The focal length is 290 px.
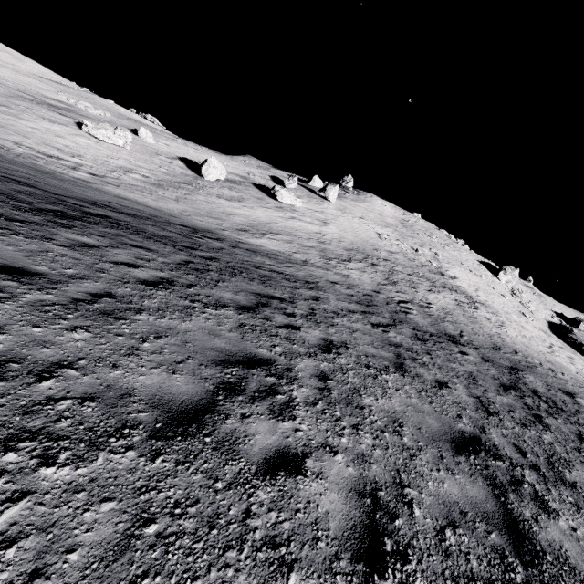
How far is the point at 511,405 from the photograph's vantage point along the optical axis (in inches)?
313

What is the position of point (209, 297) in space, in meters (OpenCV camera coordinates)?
(-1.96, 0.12, 6.92)

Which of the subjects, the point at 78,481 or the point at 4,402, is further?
the point at 4,402

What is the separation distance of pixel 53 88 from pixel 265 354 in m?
46.6

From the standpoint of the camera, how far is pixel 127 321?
14.9 feet

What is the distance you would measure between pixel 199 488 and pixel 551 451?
7.48 metres

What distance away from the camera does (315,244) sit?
22922 millimetres

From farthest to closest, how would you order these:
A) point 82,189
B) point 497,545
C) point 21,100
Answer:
point 21,100, point 82,189, point 497,545

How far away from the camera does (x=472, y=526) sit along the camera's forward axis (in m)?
3.34

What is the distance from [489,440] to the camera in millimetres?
5547

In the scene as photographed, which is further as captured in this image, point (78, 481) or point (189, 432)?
point (189, 432)

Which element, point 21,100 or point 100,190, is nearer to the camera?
point 100,190

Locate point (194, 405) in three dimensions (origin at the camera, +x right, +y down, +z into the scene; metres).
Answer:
(-1.14, 1.33, 3.42)

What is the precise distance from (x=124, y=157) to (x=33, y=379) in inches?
1070

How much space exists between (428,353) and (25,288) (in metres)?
10.2

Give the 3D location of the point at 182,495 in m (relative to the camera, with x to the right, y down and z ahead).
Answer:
(-0.90, 1.68, 2.40)

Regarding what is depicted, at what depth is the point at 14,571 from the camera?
165 cm

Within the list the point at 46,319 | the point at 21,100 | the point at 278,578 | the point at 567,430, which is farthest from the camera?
the point at 21,100

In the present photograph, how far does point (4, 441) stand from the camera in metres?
2.27

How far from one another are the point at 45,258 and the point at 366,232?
113 ft

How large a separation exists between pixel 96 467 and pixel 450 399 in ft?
22.6

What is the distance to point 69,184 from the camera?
13945 millimetres

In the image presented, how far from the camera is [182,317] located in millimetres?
5422
